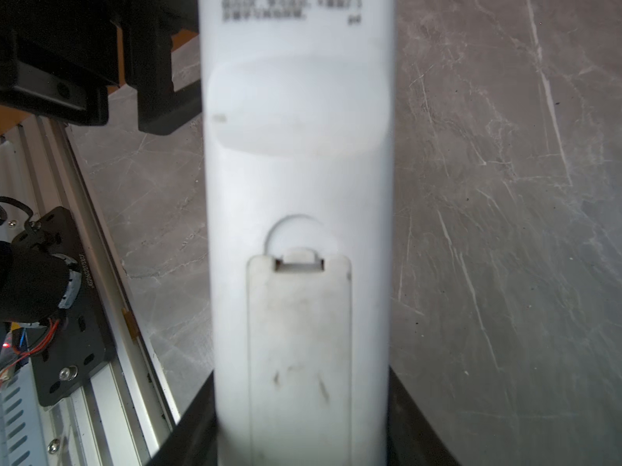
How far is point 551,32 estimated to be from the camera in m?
0.295

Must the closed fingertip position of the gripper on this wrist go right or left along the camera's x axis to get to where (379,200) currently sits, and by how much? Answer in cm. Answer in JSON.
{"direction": "right", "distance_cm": 1.8}

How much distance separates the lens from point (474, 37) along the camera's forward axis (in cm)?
31.2

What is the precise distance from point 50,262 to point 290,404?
31.6 centimetres

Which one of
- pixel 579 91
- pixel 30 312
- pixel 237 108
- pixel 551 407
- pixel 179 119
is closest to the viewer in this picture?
pixel 237 108

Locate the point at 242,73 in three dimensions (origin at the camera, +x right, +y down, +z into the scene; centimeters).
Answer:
(-1.6, -3.5, 5.9)

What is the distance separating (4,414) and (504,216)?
19.18 inches

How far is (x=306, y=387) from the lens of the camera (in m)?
0.065

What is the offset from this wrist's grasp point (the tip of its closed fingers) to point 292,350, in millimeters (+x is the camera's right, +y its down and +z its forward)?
(-3, -21, -31)

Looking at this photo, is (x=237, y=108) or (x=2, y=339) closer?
(x=237, y=108)

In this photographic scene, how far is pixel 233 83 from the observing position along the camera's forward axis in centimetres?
6.0

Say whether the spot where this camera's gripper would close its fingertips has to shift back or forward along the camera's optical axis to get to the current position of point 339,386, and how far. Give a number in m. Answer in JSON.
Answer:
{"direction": "back", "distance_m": 0.030}

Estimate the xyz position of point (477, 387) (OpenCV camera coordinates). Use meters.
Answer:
(0.121, 0.105, 0.194)

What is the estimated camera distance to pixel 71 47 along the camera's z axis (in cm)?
10.5

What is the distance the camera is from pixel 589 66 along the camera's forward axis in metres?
0.272

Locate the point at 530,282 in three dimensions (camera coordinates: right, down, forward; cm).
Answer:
(17.5, 3.7, 21.1)

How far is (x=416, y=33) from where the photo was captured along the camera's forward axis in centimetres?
33.0

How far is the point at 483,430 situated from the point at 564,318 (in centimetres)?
9.9

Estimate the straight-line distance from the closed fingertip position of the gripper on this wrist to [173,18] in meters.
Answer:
0.161

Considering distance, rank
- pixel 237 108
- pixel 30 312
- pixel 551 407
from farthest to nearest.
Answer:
pixel 30 312
pixel 551 407
pixel 237 108

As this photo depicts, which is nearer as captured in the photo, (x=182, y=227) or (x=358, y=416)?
(x=358, y=416)

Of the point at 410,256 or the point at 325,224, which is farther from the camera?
the point at 410,256

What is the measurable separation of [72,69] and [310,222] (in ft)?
0.425

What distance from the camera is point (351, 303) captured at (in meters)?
0.064

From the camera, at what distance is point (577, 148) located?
0.243 meters

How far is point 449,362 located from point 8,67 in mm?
275
